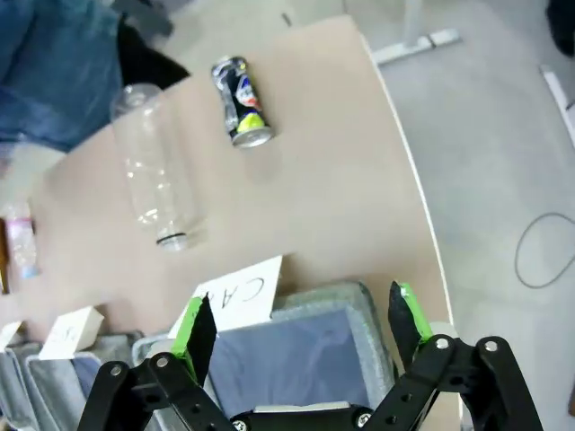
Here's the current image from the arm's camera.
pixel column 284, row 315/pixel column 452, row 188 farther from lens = Pixel column 452, row 188.
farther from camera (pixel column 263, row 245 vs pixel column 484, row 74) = Pixel column 484, row 74.
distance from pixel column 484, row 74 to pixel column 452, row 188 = 49 centimetres.
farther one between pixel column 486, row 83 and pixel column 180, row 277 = Pixel column 486, row 83.
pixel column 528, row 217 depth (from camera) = 95 centimetres.
